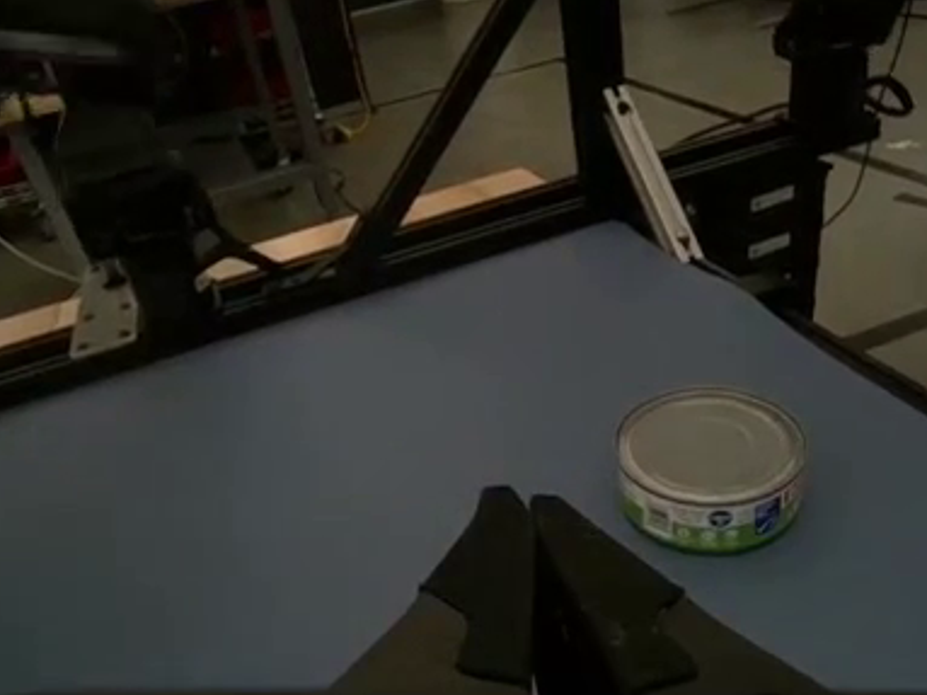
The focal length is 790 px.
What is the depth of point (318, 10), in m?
3.98
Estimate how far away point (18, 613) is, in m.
0.39
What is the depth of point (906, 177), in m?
2.83
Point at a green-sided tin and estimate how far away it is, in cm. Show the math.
Location: (710, 441)
Edge pixels: (620, 471), (802, 471)
Size in pixels = 802 - 620 = 182 px
Physical size ≈ 7.7 cm
Distance from the camera = focal length × physical size / size in pixels = 790 × 7.7 / 182 = 33.4 cm
